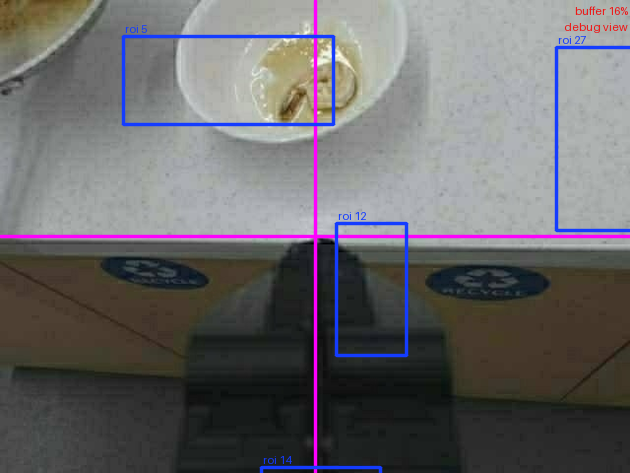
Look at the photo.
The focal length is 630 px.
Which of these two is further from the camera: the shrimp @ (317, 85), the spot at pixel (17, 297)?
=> I think the spot at pixel (17, 297).
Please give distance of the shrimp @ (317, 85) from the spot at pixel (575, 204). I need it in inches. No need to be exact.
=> Around 7 inches, point to point.
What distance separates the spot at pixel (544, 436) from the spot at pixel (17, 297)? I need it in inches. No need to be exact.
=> Roughly 35 inches.
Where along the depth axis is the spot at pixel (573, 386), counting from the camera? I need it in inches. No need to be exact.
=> Maybe 37 inches.
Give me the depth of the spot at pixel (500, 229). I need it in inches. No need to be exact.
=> Somewhere near 15 inches.
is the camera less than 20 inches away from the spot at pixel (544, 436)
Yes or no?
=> No
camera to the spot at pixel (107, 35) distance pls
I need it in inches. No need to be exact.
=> About 19 inches from the camera.
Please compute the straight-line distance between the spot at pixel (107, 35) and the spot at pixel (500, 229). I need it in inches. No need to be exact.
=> I'd say 13 inches.
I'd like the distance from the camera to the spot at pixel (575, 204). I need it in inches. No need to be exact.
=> Around 15 inches.
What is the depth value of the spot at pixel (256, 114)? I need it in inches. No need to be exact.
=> Approximately 17 inches.
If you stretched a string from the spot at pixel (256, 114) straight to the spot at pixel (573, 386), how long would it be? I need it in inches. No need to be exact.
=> Looks like 28 inches.
